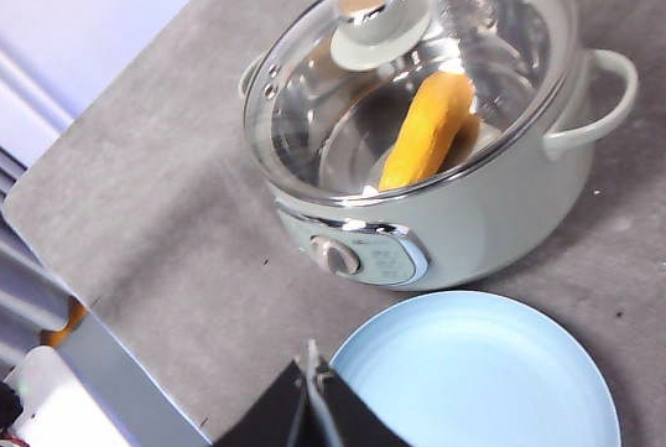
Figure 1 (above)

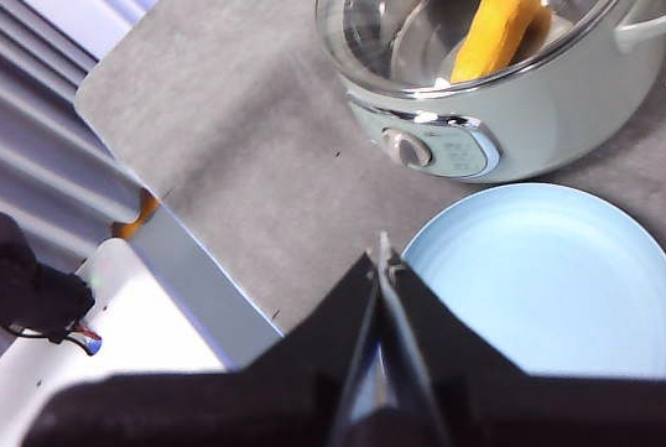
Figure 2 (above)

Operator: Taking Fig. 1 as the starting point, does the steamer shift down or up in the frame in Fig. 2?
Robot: Up
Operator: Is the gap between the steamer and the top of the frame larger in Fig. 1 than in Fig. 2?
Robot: Yes
